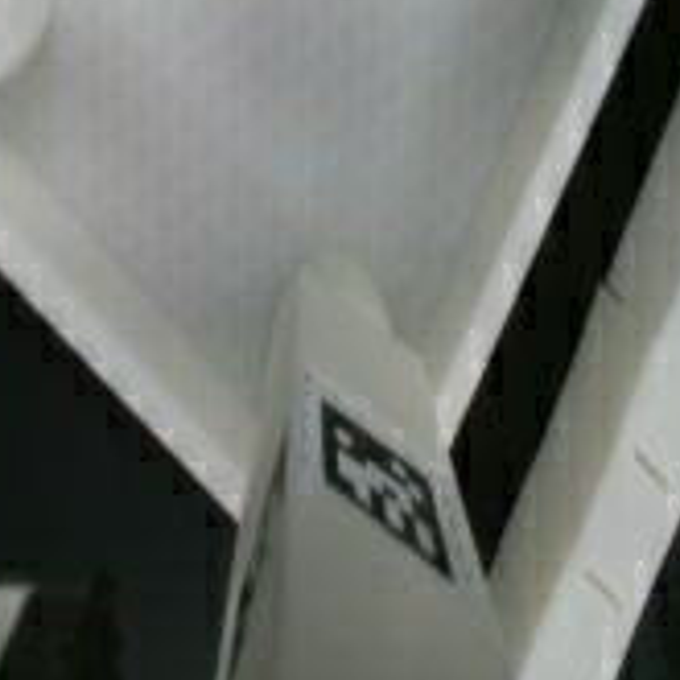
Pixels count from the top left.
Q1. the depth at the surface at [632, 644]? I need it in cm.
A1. The distance from the camera to the surface at [632, 644] is 19 cm.

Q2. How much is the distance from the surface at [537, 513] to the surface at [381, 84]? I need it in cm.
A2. The surface at [537, 513] and the surface at [381, 84] sit about 8 cm from each other.

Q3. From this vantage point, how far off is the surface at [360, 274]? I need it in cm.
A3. In this image, the depth of the surface at [360, 274] is roughly 17 cm.

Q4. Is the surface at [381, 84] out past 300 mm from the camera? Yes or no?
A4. no

